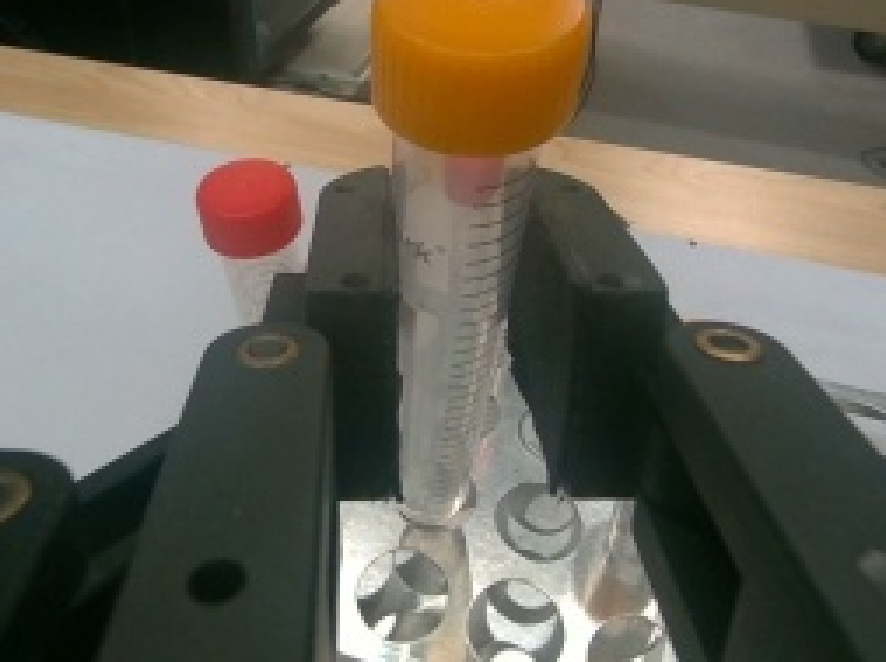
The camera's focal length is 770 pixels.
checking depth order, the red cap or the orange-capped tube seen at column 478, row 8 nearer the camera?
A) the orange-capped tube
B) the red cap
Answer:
A
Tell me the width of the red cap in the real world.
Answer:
0.8 inches.
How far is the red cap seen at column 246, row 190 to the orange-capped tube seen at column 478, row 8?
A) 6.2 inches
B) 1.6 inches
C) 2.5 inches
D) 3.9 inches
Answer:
D
